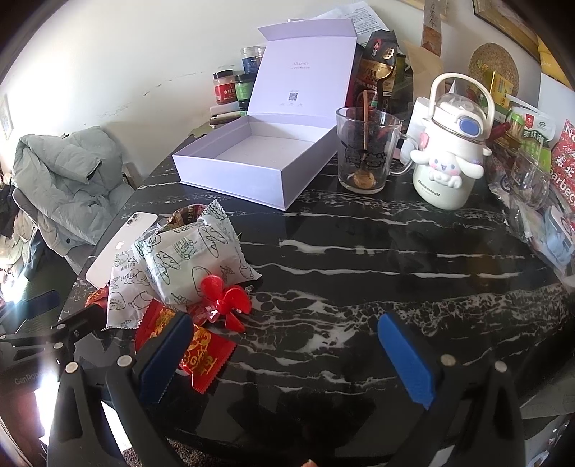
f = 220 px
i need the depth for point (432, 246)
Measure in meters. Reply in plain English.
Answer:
Point (432, 246) sits 0.225 m from the camera.
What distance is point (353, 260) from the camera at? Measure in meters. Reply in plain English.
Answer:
Along the camera's viewing axis, point (353, 260) is 0.224 m out.
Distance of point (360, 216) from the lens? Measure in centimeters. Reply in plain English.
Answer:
The distance between the lens and point (360, 216) is 26.7 cm.
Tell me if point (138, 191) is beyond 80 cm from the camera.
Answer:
no
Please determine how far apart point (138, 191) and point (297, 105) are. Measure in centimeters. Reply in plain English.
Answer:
A straight line from point (138, 191) to point (297, 105) would be 37.3 cm long.
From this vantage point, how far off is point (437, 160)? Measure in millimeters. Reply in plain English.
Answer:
Point (437, 160) sits 206 mm from the camera.
